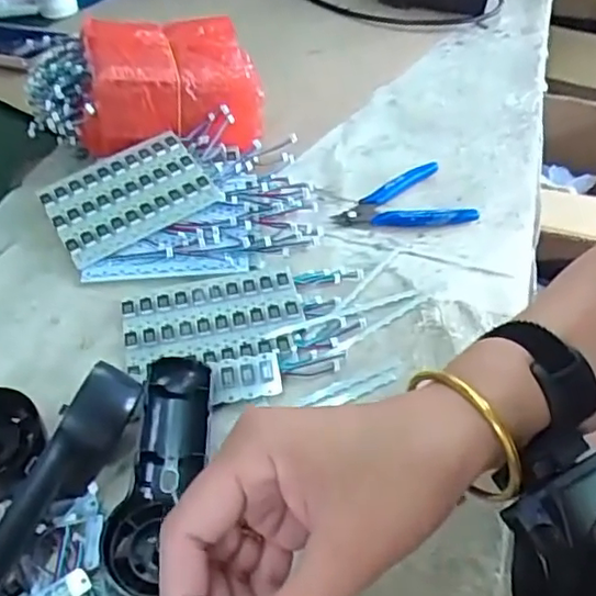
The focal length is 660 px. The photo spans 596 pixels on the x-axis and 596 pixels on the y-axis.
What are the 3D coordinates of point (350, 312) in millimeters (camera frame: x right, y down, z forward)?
(39, 11, 490)

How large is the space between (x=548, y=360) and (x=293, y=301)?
0.222 m

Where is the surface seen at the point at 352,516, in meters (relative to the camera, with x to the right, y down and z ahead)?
(0.020, 0.078, 0.239)

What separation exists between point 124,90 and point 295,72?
0.329 meters

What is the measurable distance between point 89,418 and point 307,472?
0.580ft

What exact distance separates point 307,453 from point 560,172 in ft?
4.756

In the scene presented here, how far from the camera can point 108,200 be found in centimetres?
54.7

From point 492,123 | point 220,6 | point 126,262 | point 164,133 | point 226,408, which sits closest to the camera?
point 226,408

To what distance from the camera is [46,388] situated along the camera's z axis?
0.443 metres

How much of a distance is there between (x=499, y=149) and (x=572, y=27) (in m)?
1.360

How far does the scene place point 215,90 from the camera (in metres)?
0.579

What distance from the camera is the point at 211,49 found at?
0.588 meters

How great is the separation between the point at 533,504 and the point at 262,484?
0.129m

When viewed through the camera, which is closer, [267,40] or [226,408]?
[226,408]

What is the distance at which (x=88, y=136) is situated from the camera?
0.583 meters

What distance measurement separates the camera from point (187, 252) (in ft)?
1.701

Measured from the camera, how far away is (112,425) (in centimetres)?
37.7

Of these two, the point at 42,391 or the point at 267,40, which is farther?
the point at 267,40

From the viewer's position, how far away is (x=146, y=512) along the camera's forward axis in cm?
35.7

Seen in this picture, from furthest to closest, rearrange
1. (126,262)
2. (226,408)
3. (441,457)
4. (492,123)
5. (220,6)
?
(220,6)
(492,123)
(126,262)
(226,408)
(441,457)

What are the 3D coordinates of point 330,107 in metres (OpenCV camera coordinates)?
(0.044, -0.254, 0.884)

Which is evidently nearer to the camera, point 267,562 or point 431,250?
point 267,562

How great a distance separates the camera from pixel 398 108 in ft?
2.285
